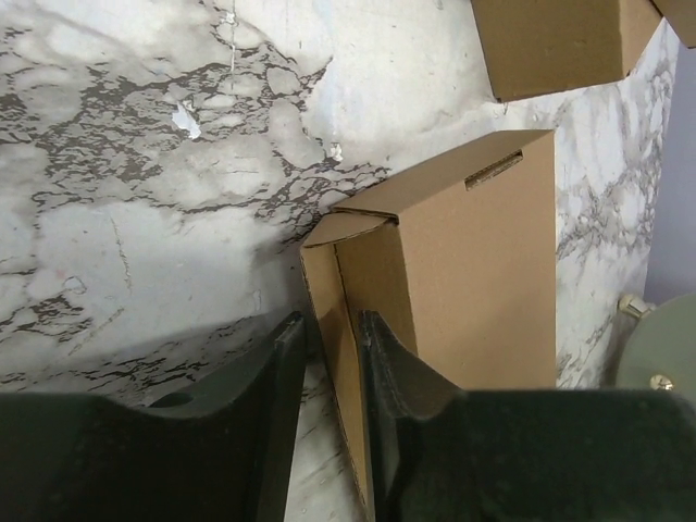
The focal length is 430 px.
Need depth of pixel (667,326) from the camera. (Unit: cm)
44.5
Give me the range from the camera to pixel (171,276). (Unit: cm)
11.7
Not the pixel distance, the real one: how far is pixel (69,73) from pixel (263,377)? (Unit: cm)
8.0
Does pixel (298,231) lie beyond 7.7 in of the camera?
No
